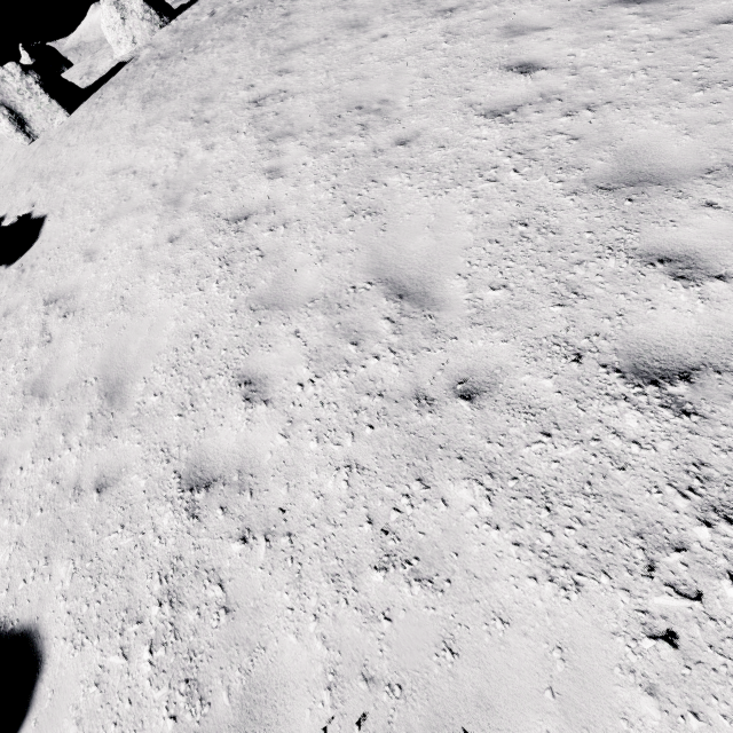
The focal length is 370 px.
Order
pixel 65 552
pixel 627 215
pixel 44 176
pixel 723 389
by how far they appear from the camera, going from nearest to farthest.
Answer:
pixel 723 389 < pixel 627 215 < pixel 65 552 < pixel 44 176

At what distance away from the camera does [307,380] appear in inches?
149

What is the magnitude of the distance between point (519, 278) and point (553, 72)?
12.2 ft

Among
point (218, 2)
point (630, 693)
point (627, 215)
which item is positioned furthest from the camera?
point (218, 2)

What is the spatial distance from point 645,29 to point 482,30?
101 inches

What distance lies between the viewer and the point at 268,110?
766cm

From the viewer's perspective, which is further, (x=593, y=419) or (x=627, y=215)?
(x=627, y=215)

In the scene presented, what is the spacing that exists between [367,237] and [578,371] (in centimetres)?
292

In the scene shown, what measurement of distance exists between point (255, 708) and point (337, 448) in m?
1.90

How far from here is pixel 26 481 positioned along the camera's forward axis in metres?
4.68

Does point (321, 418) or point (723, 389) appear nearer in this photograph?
point (723, 389)

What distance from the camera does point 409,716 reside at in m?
2.28

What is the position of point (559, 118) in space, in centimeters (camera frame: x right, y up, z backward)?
(239, 307, -453)

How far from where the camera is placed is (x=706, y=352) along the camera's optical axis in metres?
2.70

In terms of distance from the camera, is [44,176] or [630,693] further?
[44,176]

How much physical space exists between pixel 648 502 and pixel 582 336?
133 cm

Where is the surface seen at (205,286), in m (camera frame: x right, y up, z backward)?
(-2.33, 1.15, -5.31)

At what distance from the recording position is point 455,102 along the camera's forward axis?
5.49 m

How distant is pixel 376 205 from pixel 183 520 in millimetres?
4309

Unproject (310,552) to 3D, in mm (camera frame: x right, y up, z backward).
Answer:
(-450, -1507, -2967)

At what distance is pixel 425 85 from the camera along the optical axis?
604cm

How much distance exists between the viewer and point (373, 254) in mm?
4430

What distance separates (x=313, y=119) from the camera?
22.2ft
